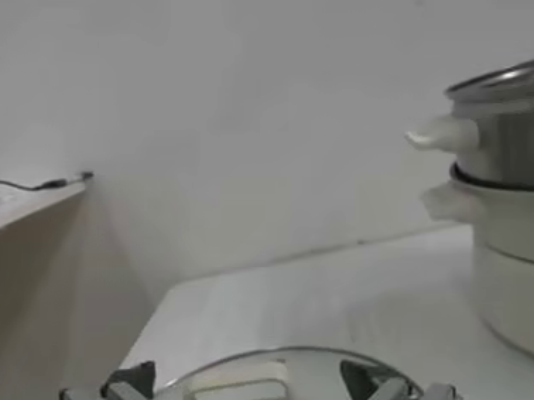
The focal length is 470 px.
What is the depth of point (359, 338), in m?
0.480
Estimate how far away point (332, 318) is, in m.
0.542
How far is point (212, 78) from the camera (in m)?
0.698
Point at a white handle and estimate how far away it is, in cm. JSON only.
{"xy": [448, 133], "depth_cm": 36.0}
